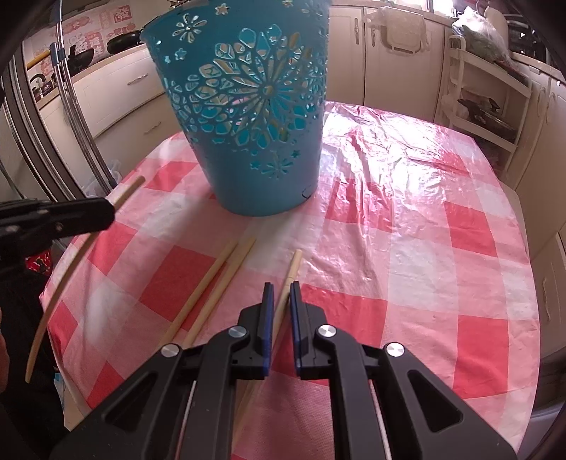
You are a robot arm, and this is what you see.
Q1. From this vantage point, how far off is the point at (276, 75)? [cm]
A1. Approximately 9.3 centimeters

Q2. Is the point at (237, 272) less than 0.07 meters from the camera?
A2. No

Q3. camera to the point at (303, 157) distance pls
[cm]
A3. Approximately 14.9 centimeters

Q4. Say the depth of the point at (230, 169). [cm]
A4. Approximately 14.2 centimeters

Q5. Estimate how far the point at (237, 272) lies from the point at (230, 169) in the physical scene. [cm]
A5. Approximately 7.2 centimeters

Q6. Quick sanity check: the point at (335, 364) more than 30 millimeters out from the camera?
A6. Yes

